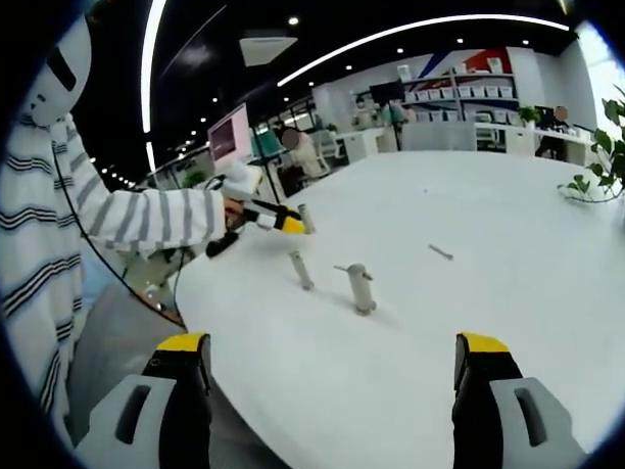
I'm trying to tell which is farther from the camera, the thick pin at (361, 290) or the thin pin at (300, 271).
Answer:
The thin pin
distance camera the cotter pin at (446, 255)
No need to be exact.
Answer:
275 mm
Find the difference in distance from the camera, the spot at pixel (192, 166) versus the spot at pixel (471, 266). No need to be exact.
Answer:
4437 mm
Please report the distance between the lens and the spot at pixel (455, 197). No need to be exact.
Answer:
421 mm
